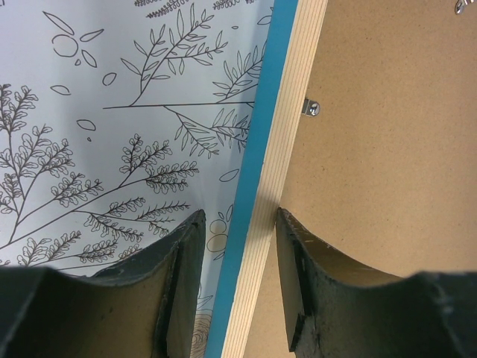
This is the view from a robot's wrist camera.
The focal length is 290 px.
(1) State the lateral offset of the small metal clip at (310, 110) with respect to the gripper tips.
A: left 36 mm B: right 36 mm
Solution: B
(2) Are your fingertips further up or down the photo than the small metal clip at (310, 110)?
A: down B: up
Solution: A
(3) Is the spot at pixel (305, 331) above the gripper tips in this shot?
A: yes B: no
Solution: B
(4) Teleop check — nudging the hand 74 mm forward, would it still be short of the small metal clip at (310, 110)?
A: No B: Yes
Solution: A
